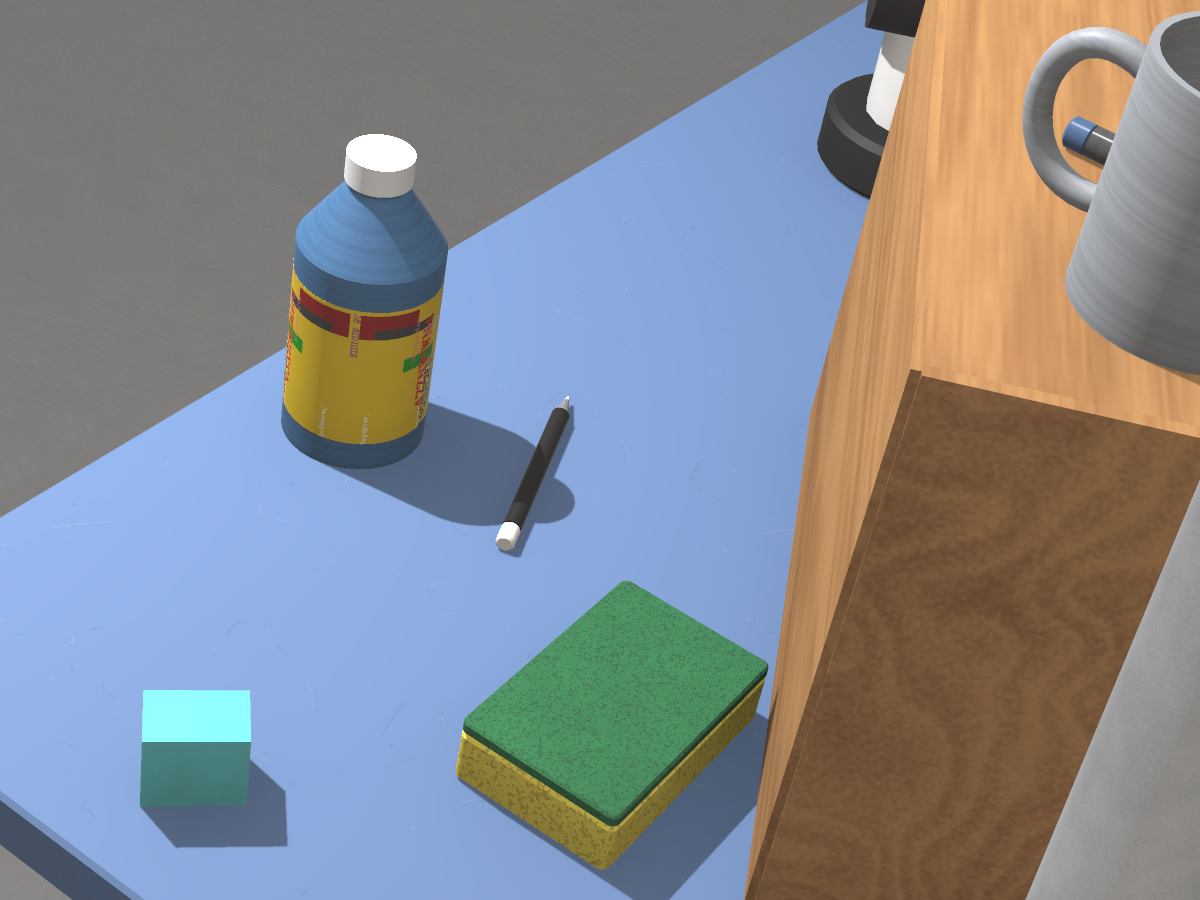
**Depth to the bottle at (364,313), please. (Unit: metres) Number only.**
0.907

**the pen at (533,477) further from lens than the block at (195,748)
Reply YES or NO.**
YES

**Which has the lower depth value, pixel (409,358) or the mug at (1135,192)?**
mug at (1135,192)

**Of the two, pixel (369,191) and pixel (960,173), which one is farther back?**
pixel (369,191)

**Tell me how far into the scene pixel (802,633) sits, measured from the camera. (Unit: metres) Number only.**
0.809

